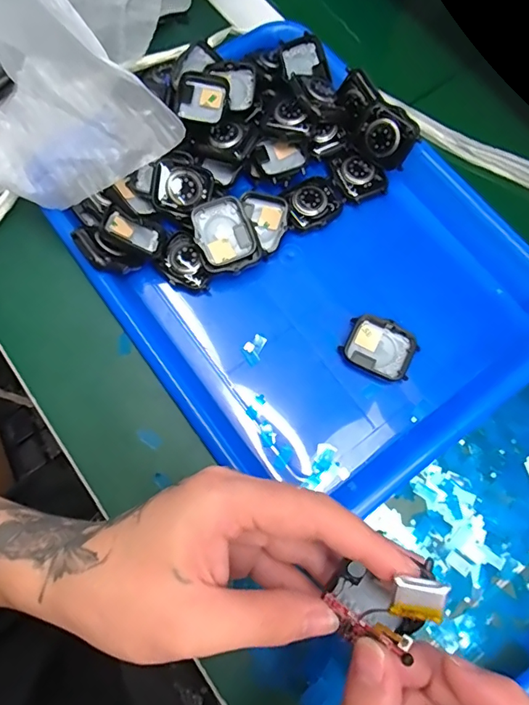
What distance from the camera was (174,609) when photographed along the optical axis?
0.174 meters

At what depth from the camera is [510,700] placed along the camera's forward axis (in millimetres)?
154

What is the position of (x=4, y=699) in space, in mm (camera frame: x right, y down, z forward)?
(-147, 195, 263)

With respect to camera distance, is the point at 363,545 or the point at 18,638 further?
the point at 18,638

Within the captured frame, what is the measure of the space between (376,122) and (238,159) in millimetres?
101

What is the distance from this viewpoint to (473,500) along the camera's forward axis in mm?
299

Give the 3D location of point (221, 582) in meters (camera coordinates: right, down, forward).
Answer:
(-0.017, 0.092, 0.186)

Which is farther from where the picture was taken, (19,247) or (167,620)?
(19,247)

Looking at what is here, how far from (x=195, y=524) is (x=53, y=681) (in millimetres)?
221

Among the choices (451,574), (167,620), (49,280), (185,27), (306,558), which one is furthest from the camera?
(185,27)

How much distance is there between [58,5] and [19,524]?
0.264 m

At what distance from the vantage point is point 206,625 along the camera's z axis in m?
0.175

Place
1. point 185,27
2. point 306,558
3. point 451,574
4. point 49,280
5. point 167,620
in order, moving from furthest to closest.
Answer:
point 185,27 > point 49,280 > point 451,574 > point 306,558 > point 167,620

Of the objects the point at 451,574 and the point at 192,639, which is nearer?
the point at 192,639

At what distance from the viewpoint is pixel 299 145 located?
1.121 ft

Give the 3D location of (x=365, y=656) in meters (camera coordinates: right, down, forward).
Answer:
(0.039, 0.117, 0.180)

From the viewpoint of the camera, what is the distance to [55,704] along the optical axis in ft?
0.949

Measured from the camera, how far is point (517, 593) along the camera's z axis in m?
0.285

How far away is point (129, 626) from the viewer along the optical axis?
0.173m

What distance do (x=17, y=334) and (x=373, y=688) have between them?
300 mm

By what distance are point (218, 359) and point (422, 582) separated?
0.192 m

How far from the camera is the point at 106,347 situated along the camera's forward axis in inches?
12.89

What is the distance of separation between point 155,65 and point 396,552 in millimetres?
387
